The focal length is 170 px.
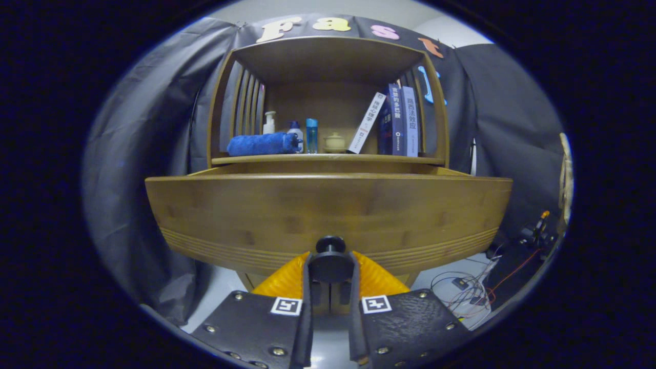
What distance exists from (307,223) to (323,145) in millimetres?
534

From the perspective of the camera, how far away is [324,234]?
144mm

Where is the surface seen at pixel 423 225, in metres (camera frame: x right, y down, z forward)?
(0.091, 0.039, 0.146)

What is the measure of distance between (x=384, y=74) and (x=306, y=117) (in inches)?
14.32

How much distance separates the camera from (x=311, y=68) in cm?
43.1

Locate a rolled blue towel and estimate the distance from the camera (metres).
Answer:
(262, 143), 0.344 metres

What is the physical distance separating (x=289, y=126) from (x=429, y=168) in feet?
1.732

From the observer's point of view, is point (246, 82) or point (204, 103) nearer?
point (246, 82)

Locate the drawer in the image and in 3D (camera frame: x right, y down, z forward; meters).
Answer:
[328,216], at (-0.002, 0.024, 0.139)

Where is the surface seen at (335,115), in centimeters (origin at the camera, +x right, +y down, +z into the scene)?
(1.5, -34.5, 59.8)

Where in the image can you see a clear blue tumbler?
(311, 136)

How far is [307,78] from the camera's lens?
20.04 inches

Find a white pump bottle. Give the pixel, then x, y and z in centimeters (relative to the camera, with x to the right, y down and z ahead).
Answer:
(269,123), at (-22.1, -27.8, 52.2)

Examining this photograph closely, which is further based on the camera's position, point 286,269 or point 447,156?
point 447,156

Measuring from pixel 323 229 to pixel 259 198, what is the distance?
63 mm

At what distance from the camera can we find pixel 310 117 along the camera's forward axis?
0.597 metres

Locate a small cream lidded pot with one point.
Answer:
(334,142)

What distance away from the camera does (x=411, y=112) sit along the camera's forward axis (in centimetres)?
38.1

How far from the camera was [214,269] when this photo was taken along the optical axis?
69.6 cm

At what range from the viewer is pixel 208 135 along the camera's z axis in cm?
27.7

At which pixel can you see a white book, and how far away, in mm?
(367, 123), 458 mm

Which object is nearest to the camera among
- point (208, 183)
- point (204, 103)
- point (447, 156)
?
point (208, 183)

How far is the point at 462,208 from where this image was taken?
0.143 metres
